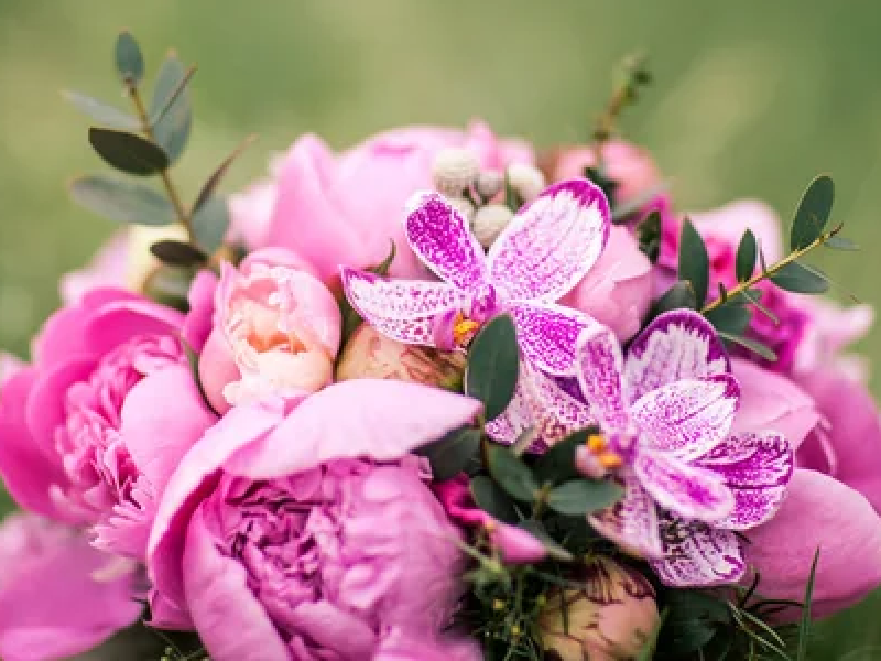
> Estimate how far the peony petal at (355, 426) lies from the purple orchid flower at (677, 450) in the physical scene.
0.092 meters
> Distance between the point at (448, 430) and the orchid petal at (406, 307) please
0.045 meters
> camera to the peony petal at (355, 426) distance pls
0.514 meters
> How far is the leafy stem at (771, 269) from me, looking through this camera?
0.562 meters
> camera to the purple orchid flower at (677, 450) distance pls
0.538 meters
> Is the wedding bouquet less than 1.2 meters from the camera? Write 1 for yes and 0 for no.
1
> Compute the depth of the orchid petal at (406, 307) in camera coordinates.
0.552 meters
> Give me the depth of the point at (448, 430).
0.523 meters
